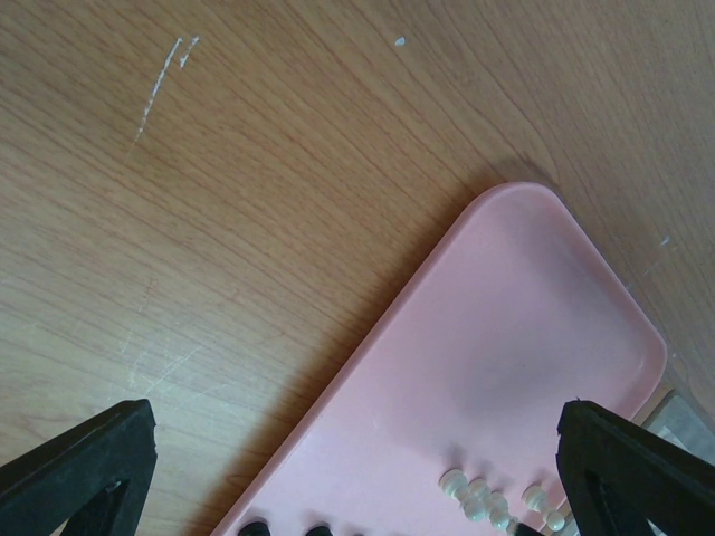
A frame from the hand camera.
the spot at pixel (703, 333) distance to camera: 321 millimeters
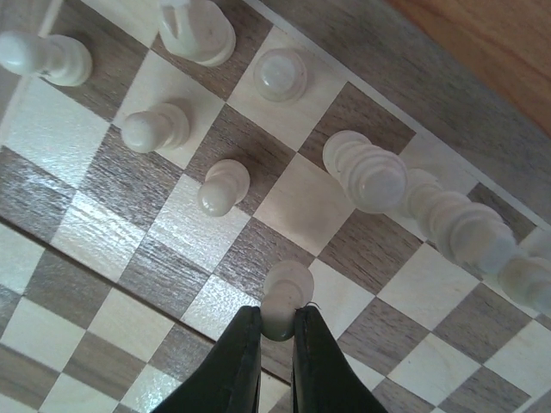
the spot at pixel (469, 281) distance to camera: 136 millimeters
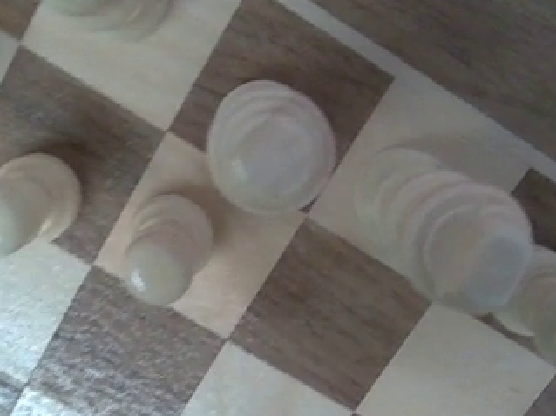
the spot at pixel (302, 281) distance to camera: 134 millimeters
